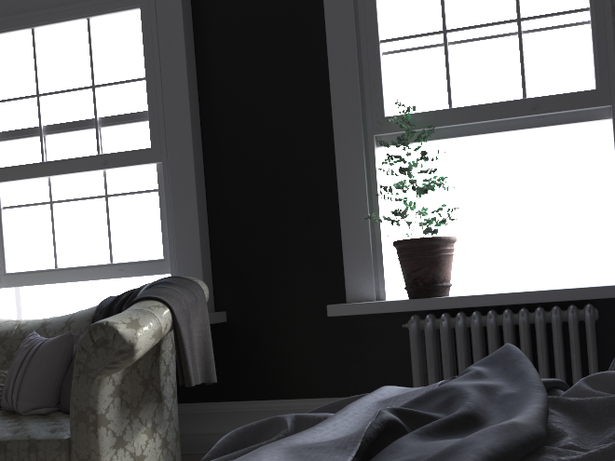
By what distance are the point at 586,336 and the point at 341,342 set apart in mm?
1519

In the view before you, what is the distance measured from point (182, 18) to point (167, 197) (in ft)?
3.71

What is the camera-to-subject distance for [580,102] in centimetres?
457

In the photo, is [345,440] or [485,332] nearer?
[345,440]

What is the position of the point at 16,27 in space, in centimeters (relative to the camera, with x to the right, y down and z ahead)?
(-195, -136, 583)

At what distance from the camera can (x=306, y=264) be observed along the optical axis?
17.0 ft

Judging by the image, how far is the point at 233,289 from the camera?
5.34m

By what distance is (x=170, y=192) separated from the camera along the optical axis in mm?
5364

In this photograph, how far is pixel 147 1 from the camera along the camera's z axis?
550 cm

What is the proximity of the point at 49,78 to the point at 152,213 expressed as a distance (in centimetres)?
117

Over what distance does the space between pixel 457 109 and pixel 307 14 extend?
3.82ft

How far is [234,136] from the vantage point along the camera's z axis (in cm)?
539

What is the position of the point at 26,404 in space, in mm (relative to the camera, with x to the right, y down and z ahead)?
(-1496, 933, 4470)

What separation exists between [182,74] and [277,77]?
1.98ft

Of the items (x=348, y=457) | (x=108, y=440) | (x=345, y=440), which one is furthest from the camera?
(x=108, y=440)

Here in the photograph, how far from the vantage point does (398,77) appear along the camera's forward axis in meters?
4.96

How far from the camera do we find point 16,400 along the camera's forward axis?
450 centimetres

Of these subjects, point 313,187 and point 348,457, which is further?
point 313,187

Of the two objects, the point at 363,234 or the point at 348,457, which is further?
the point at 363,234

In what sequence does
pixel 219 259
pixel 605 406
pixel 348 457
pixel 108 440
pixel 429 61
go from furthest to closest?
pixel 219 259 → pixel 429 61 → pixel 108 440 → pixel 605 406 → pixel 348 457

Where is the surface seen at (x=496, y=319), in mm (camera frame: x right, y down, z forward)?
(1038, 491, 4468)

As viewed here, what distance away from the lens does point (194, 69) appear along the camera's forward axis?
215 inches

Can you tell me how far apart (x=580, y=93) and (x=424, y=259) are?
1.27 metres
